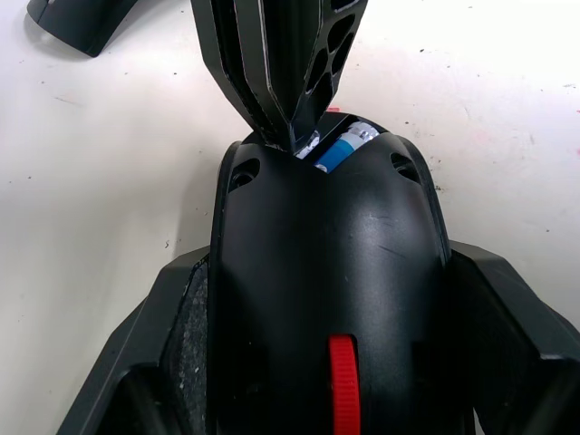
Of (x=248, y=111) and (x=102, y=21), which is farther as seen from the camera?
(x=102, y=21)

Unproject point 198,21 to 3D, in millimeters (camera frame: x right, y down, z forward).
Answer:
(-20, -43, 77)

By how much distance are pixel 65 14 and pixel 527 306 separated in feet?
0.746

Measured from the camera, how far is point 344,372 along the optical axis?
2.64 inches

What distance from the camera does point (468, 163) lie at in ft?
0.398

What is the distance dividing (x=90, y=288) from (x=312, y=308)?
0.079 meters

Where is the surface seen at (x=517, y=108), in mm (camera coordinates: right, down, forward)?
(85, -41, 132)

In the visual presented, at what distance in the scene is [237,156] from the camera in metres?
0.099

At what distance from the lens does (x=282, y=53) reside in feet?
0.240

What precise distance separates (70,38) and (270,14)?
0.162m

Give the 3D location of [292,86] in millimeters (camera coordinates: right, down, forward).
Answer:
(0, -29, 80)

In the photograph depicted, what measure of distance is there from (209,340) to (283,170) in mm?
48

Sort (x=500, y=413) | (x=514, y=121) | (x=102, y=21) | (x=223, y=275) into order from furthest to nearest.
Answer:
(x=102, y=21), (x=514, y=121), (x=223, y=275), (x=500, y=413)

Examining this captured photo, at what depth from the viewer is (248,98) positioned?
8.8 centimetres

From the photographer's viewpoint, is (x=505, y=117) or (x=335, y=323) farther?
(x=505, y=117)

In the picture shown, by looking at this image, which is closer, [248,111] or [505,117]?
[248,111]

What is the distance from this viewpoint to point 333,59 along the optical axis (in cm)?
8.5

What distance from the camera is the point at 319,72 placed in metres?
0.082

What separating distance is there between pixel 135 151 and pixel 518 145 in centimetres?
14.3

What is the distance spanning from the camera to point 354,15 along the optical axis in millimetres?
74

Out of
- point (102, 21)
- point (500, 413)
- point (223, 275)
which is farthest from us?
point (102, 21)

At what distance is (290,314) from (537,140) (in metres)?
0.111

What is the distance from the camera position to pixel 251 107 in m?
0.090
